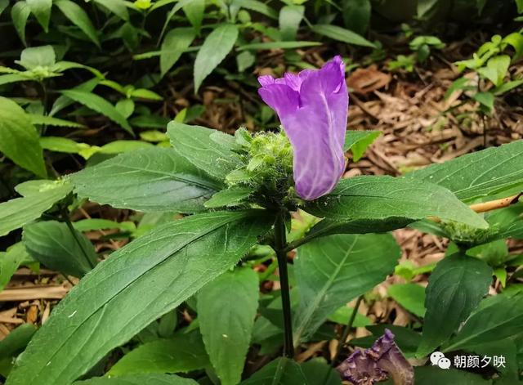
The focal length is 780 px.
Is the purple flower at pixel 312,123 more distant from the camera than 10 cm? Yes.
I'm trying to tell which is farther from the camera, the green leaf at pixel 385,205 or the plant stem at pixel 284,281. The plant stem.
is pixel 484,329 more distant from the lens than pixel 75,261 No.
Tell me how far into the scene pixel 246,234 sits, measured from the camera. Approx. 26.8 cm.
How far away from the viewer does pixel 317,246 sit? Approx. 40.9 cm.
